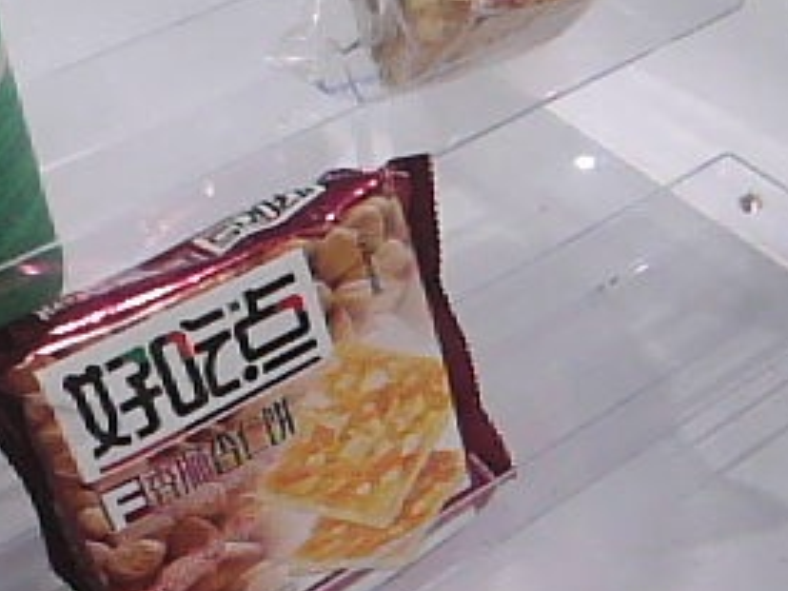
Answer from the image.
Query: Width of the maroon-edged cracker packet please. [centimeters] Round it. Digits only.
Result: 14
